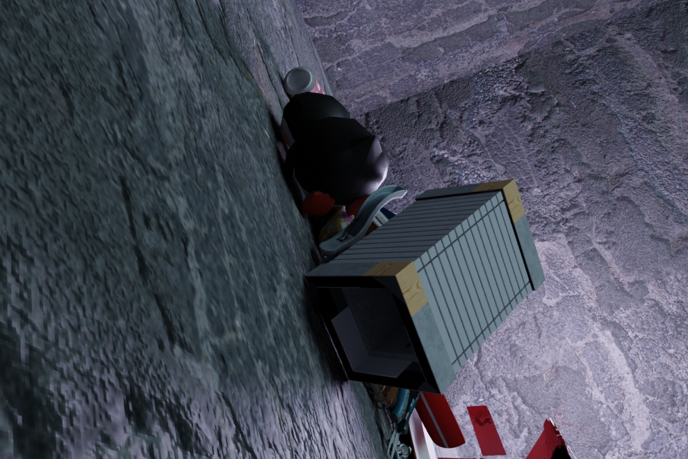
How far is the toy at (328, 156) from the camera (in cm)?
90.2
